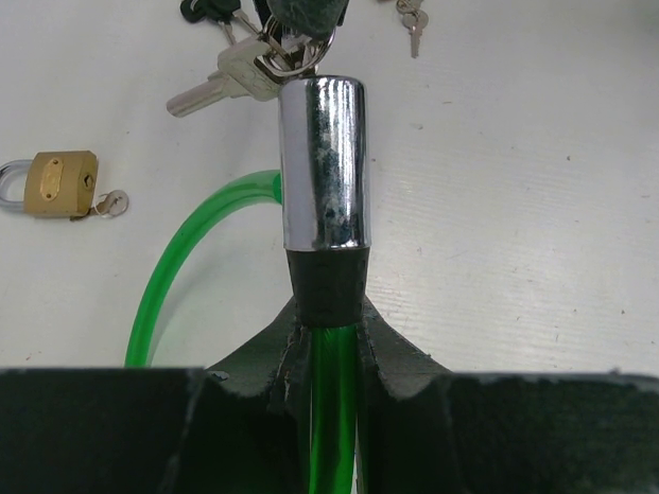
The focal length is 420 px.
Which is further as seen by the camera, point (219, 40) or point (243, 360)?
point (219, 40)

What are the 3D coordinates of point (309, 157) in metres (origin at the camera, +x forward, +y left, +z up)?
(0.094, 0.005, 0.020)

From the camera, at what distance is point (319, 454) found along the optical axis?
0.331 feet

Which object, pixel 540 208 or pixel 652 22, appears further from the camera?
pixel 652 22

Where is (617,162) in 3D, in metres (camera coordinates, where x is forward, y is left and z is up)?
(0.285, -0.200, 0.059)

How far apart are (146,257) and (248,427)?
0.870 ft

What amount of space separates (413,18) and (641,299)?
0.857ft

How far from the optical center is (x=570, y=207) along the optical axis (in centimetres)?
27.8

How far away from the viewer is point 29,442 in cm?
3.1

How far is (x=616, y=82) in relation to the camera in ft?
0.99

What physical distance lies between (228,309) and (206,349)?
29 mm

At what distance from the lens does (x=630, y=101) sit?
298 mm

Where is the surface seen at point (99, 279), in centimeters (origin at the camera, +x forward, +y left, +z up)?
(28.4, 15.8, -2.2)

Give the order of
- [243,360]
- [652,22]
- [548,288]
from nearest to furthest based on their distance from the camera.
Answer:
1. [243,360]
2. [548,288]
3. [652,22]

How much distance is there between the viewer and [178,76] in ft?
1.08

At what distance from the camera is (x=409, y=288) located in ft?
0.88

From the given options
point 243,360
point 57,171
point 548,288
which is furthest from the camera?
point 57,171

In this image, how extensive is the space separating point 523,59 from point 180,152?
26.8cm

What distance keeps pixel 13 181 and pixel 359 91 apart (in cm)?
32.3

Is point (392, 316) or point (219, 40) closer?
point (392, 316)

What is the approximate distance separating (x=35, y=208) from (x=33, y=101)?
10.4cm

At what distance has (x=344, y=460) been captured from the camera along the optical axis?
0.337ft

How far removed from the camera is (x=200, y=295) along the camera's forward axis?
0.907 feet
